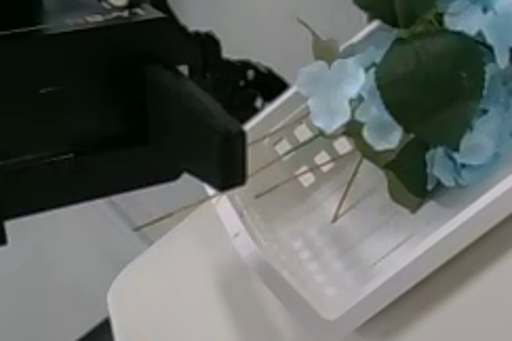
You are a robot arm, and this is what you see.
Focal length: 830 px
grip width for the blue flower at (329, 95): 5.0 cm
